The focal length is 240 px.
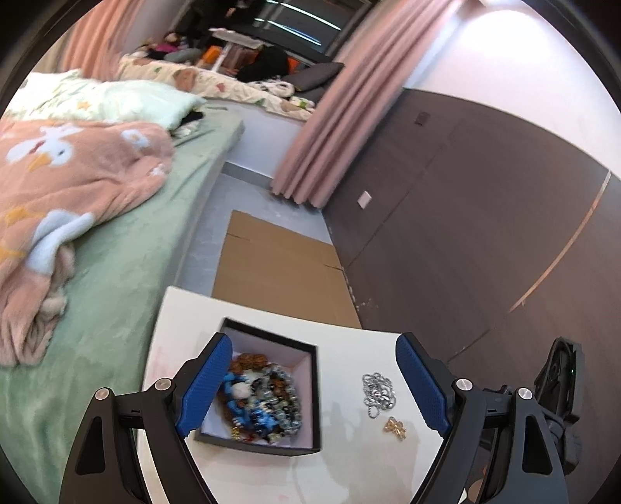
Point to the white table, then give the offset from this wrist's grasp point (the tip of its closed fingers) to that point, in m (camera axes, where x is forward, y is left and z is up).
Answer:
(349, 469), offset (0.073, -0.044, -0.198)

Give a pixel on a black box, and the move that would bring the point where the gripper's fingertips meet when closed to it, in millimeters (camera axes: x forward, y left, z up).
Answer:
(316,392), offset (80, -5, -84)

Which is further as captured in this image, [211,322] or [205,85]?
[205,85]

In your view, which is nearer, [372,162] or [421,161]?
[421,161]

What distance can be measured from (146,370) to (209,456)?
10.4cm

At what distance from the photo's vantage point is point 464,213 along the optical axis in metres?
0.749

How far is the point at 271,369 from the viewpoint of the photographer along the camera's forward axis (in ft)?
0.770

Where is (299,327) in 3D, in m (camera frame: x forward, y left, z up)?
(0.334, 0.018, -0.082)

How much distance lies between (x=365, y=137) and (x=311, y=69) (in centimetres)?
77.4

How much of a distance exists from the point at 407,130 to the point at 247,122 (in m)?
1.002

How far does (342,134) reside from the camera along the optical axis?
4.351 feet

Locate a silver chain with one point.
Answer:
[379,392]

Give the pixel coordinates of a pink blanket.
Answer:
[70,186]

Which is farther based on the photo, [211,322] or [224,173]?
[224,173]

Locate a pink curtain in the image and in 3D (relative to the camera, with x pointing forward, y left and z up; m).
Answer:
(330,128), at (1.295, -0.112, 0.878)

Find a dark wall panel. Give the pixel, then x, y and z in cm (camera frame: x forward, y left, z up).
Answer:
(485,213), at (66.2, -60.9, 19.8)

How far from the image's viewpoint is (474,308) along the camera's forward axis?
634mm

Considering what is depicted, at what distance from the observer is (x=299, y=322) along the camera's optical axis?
0.339m

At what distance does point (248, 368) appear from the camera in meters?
0.235

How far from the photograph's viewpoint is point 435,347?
2.376 ft

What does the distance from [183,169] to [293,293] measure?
701mm

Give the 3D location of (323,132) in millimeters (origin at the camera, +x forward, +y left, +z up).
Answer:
(1307, -69, 851)

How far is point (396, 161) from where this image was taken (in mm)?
1175
